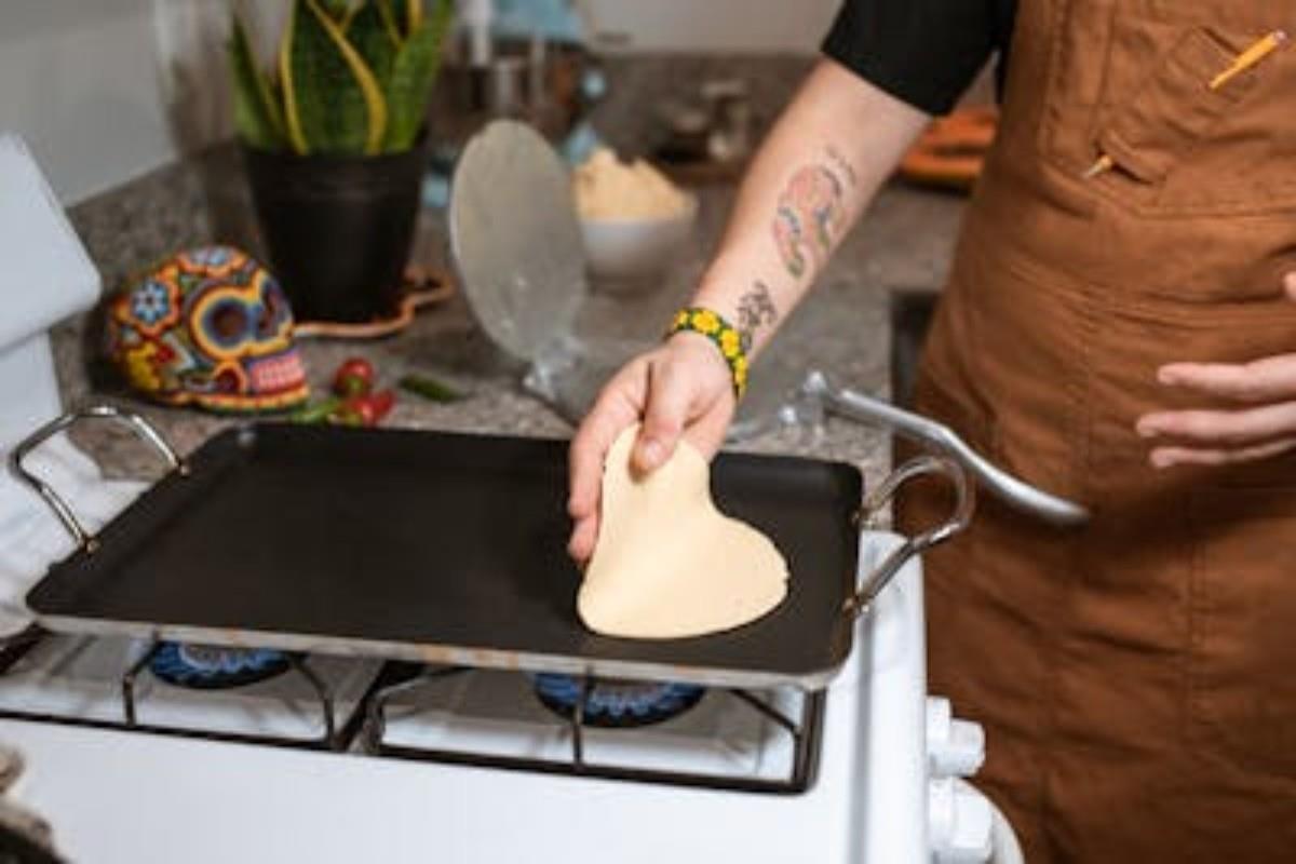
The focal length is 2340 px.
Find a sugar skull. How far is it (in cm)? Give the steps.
Position in the image: (208, 335)
Endpoints: (112, 304), (302, 368)
Apparent span = √((302 - 112)² + (368 - 304)²) = 200 px
True span ≈ 13.7 cm
Distance = focal length · true span / apparent span = 2340 · 13.7 / 200 = 160.3 cm
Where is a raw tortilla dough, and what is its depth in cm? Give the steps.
Position in the image: (673, 553)
Endpoints: (603, 494), (756, 618)
Apparent span = √((756 - 603)² + (618 - 494)²) = 197 px
True span ≈ 11.1 cm
Distance = focal length · true span / apparent span = 2340 · 11.1 / 197 = 131.8 cm
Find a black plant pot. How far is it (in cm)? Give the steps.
Position in the image: (337, 227)
Endpoints: (312, 156), (370, 319)
Apparent span = √((370 - 312)² + (319 - 156)²) = 173 px
True span ≈ 12.8 cm
Distance = focal length · true span / apparent span = 2340 · 12.8 / 173 = 173.1 cm
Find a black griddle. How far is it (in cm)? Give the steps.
Position in the image: (435, 559)
Endpoints: (53, 566), (850, 572)
Apparent span = √((850 - 53)² + (572 - 566)²) = 797 px
True span ≈ 45.8 cm
Distance = focal length · true span / apparent span = 2340 · 45.8 / 797 = 134.5 cm
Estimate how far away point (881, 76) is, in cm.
153.6
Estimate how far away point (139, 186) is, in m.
1.775
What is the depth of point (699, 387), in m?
1.391
